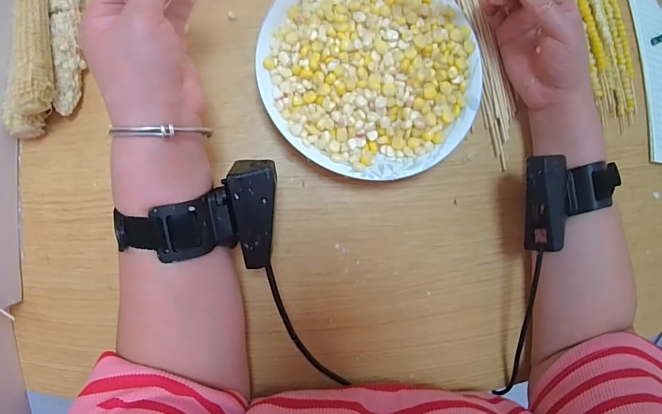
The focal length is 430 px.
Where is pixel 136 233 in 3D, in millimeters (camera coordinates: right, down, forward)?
(-118, 18, 240)

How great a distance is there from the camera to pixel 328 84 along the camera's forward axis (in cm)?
31.1

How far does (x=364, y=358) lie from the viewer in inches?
13.94

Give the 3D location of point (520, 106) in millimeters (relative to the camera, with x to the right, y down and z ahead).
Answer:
(177, -82, 352)

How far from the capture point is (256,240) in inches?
10.99

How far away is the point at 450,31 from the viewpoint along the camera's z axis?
0.313 meters

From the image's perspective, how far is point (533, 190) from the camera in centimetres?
28.9

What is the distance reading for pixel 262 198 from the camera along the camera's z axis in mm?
270

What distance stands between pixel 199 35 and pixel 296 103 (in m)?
0.115

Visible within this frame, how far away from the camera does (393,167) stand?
1.051ft

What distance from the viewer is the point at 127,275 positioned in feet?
0.823

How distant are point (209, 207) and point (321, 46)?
149mm

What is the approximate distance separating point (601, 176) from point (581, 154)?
0.088 feet

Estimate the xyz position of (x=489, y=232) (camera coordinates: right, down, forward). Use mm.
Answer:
(142, 25, 357)

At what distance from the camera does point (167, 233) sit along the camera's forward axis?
24.2 centimetres
